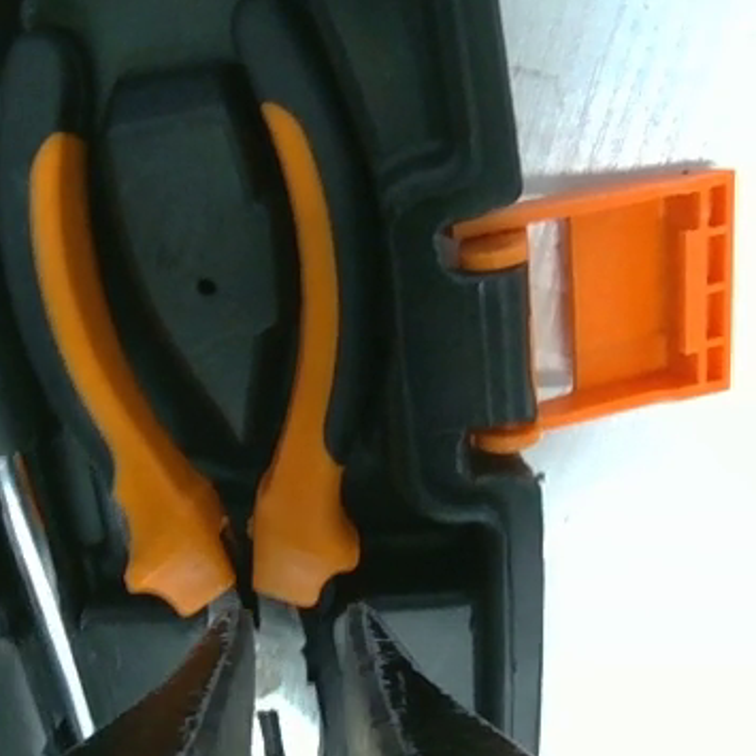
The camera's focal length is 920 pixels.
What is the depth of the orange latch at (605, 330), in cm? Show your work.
Physical size ≈ 3.7 cm
Edge pixels: (592, 191), (613, 411)
Size in the image = √((613 - 592)² + (411 - 191)²) = 221 px
Depth = focal length × physical size / size in the image = 920 × 3.7 / 221 = 15.4 cm
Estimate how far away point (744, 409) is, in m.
0.16
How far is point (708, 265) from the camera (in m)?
0.15
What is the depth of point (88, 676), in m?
0.18
